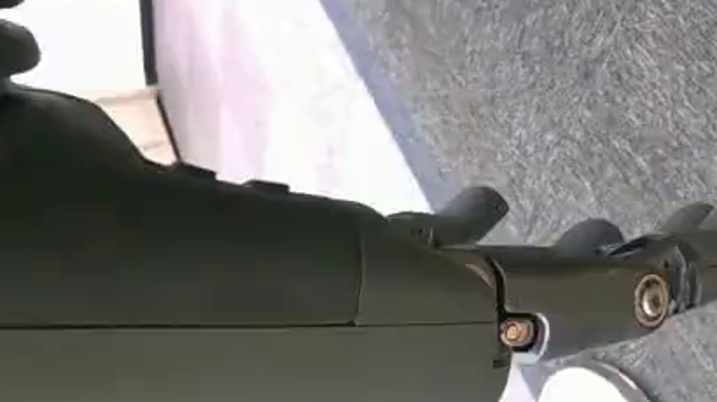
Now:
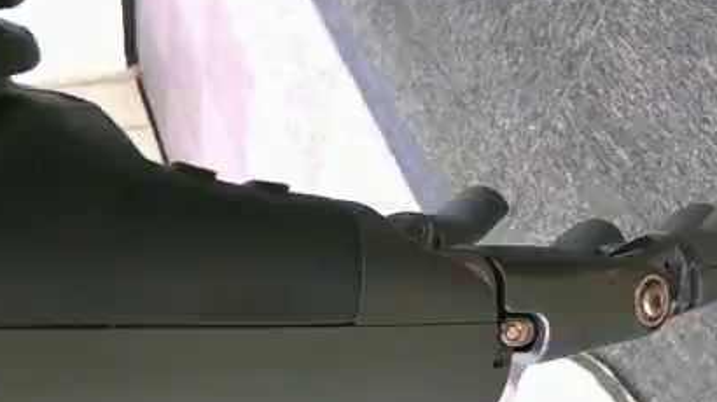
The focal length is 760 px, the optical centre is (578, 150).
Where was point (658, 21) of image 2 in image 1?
[675, 27]
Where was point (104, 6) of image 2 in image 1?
[124, 26]
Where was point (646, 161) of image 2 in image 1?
[665, 169]
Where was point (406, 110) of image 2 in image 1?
[423, 123]
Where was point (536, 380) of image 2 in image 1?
[556, 389]
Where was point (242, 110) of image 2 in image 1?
[260, 126]
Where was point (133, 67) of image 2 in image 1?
[153, 85]
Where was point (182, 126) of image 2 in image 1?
[201, 143]
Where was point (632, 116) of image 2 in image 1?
[650, 123]
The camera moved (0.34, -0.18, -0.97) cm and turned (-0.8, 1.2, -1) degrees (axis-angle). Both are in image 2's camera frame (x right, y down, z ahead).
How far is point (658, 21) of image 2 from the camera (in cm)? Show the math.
In image 1: (675, 27)
Lens distortion: small
Without the rotation = (675, 27) rotated by (0.8, -1.2, 1) degrees = (661, 18)
Parallax in x = 661 - 658 = 3 px, too small to triangulate
Depth by eye ≈ 88.1 cm
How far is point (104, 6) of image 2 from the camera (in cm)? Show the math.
In image 1: (124, 26)
Lens distortion: small
Without the rotation = (124, 26) rotated by (0.8, -1.2, 1) degrees = (103, 5)
Parallax in x = 103 - 104 = -1 px, too small to triangulate
Depth by eye ≈ 364.6 cm
